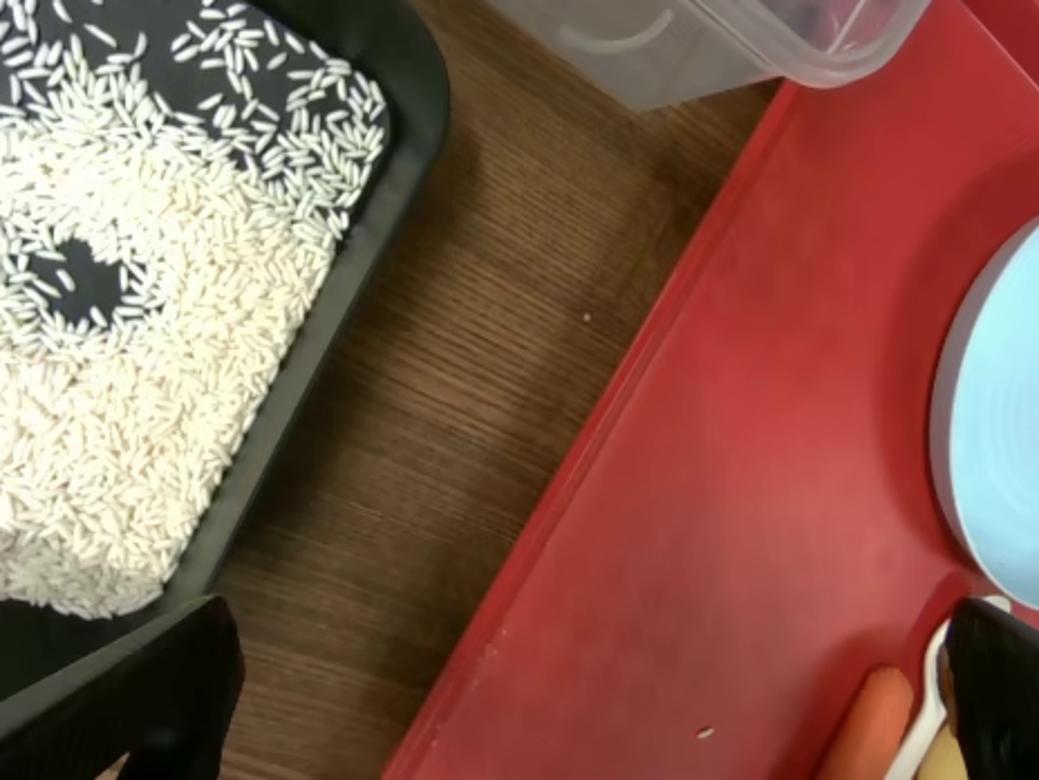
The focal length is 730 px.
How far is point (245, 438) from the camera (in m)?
0.20
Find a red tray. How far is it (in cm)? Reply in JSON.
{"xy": [737, 565], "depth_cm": 27.0}
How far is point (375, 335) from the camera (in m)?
0.21
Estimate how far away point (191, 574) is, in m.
0.20
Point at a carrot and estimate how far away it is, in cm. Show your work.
Location: (876, 720)
Edges: (845, 718), (898, 742)
Size in pixels = √((898 - 845)² + (742 - 718)²) = 58 px
Physical size ≈ 2.3 cm
Distance from the camera = focal length · physical size / size in pixels = 730 · 2.3 / 58 = 28.9 cm
